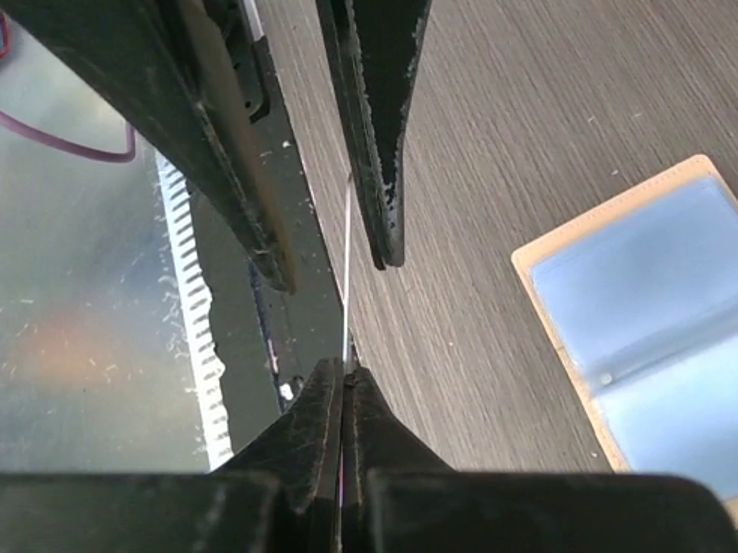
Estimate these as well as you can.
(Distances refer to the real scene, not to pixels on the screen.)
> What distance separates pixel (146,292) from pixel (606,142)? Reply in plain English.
The segment joining pixel (146,292) and pixel (606,142) has a length of 34.1 cm.
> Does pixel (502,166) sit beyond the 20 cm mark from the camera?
yes
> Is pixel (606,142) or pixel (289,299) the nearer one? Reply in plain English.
Out of pixel (606,142) and pixel (289,299), closest to the camera is pixel (606,142).
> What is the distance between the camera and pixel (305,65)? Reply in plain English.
Pixel (305,65) lies at roughly 43.4 cm from the camera.
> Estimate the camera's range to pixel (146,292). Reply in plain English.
Pixel (146,292) lies at roughly 45.6 cm from the camera.
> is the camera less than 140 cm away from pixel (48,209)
yes
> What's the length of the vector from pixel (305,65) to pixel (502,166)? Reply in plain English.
As the crow flies, pixel (305,65) to pixel (502,166) is 17.9 cm.
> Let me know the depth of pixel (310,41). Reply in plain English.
Seen from the camera, pixel (310,41) lies at a depth of 43.8 cm.
